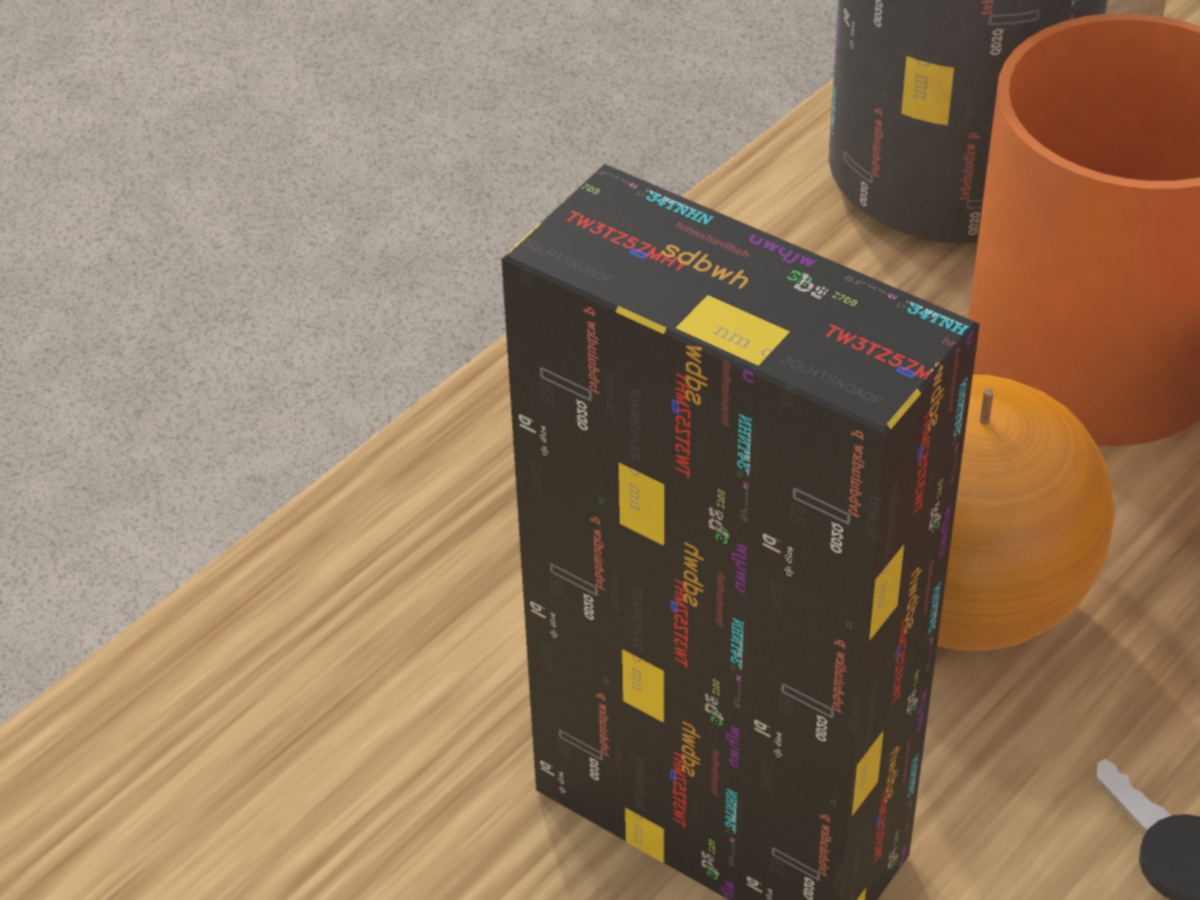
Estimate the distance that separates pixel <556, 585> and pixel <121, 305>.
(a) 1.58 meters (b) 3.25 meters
(a) 1.58 meters
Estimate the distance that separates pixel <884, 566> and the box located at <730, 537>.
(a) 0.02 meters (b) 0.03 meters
(b) 0.03 meters
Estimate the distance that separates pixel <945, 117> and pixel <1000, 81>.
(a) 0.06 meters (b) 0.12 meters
(a) 0.06 meters
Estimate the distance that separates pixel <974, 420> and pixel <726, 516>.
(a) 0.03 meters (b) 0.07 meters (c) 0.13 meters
(c) 0.13 meters
